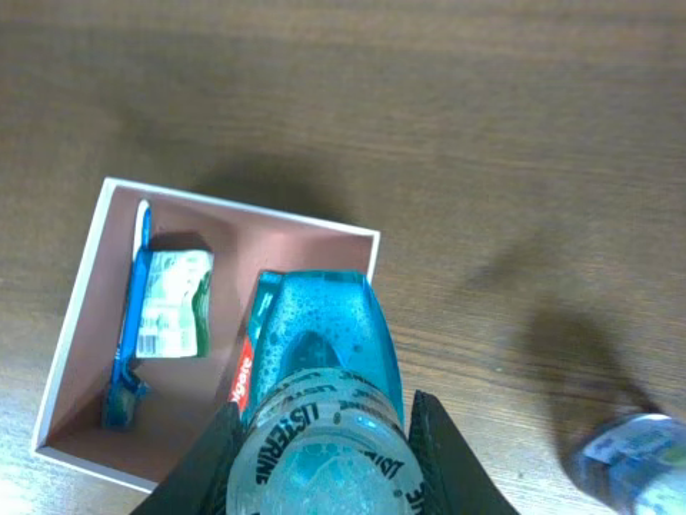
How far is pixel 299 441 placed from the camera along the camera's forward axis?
0.227 ft

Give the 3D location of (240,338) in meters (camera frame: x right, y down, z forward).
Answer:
(-0.085, 0.067, 0.380)

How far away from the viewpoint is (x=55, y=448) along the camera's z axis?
11.63 inches

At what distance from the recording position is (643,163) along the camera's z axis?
392 millimetres

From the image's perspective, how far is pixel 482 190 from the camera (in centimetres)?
39.3

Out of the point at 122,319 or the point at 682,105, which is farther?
the point at 682,105

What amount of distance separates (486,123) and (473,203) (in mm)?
70

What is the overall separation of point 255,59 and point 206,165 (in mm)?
108

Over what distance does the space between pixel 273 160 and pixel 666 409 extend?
1.186 feet

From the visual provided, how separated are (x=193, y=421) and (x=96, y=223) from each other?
0.176 metres

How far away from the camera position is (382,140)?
1.318ft

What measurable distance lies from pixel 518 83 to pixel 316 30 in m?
0.182

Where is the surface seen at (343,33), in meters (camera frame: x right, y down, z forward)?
(0.000, -0.201, 0.417)

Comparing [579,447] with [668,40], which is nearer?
[579,447]

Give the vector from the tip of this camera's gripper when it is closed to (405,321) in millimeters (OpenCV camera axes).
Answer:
(58, 17, 285)

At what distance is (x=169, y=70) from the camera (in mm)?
418

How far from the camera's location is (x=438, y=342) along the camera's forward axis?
376 millimetres

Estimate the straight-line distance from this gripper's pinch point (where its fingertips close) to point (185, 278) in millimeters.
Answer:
289

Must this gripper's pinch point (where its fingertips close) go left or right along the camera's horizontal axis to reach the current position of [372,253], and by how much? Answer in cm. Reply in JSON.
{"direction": "right", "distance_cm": 2.7}

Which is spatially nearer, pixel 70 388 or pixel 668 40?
pixel 70 388

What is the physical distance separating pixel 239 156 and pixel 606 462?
14.04 inches

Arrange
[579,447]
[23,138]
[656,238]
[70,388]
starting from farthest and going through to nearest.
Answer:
[23,138], [656,238], [579,447], [70,388]

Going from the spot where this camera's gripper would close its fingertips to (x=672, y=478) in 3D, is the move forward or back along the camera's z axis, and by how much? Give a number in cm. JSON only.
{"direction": "forward", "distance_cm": 17.4}

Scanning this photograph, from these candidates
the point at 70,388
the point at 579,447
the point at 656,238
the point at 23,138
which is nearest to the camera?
the point at 70,388

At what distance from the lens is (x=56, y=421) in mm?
304

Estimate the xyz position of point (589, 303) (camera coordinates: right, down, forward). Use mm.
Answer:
(190, 36, 377)

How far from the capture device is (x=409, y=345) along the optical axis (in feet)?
1.236
